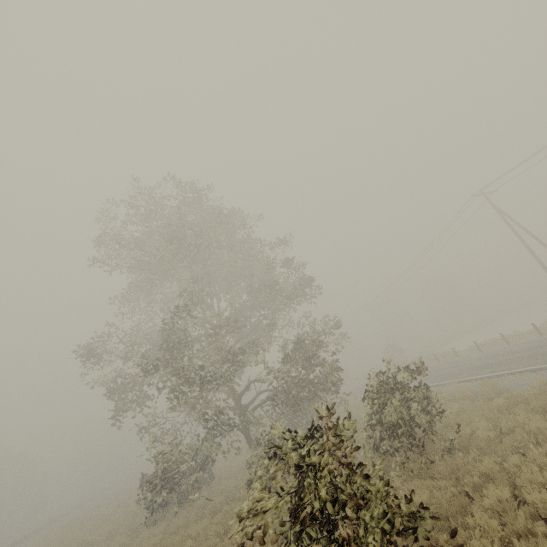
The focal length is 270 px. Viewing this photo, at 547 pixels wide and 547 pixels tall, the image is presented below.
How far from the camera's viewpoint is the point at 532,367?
12914mm

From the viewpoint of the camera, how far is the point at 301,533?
378 cm

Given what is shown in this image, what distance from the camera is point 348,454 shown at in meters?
3.84

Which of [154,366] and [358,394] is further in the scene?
[358,394]

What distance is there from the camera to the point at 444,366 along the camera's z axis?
23078 millimetres

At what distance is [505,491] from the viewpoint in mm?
5215

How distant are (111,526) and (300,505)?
22.2m

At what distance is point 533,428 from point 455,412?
192 inches

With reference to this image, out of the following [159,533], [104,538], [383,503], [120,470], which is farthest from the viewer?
[120,470]

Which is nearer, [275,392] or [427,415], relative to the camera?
[427,415]

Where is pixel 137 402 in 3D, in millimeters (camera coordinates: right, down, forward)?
(-8170, 7760, 16391)

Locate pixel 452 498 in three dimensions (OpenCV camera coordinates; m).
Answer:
(3.98, 5.01, 6.09)

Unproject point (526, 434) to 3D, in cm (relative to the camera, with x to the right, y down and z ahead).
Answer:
(667, 424, 720)

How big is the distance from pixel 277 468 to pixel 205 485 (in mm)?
18366

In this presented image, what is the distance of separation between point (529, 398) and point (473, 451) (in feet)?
13.1

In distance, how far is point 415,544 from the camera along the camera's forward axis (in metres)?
5.33

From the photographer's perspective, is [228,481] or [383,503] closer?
[383,503]

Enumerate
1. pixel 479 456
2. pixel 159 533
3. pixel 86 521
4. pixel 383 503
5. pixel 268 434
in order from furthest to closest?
1. pixel 86 521
2. pixel 159 533
3. pixel 268 434
4. pixel 479 456
5. pixel 383 503

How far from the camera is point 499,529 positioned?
177 inches

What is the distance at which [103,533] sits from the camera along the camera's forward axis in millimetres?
18125
